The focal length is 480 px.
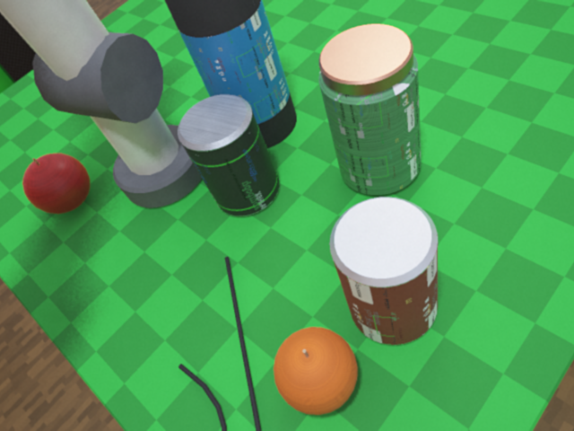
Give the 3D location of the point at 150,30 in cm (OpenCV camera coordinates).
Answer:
(-22.8, -30.9, 80.5)

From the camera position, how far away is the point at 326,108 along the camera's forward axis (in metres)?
0.427

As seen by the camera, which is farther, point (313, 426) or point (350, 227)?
point (313, 426)

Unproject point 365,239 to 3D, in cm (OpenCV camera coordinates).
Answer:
(5.4, 1.6, 33.3)

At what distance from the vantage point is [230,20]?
44.2cm

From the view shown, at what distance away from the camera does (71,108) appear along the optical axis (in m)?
0.465

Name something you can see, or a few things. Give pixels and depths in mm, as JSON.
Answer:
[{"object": "jar", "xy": [373, 107], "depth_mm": 392}, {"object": "can", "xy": [230, 153], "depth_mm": 440}]

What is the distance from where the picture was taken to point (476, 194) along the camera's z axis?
462 mm

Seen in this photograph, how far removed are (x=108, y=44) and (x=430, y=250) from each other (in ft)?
1.059

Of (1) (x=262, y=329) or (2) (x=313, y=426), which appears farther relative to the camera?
(1) (x=262, y=329)

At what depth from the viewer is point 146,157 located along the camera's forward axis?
521mm

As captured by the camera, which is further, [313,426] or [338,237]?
[313,426]

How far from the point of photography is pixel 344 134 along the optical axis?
0.429 m

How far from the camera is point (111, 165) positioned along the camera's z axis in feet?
2.039

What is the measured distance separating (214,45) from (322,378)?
0.315m

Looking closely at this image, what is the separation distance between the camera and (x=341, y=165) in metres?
0.483

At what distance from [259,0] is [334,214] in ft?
0.721

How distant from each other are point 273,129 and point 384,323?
0.909 ft
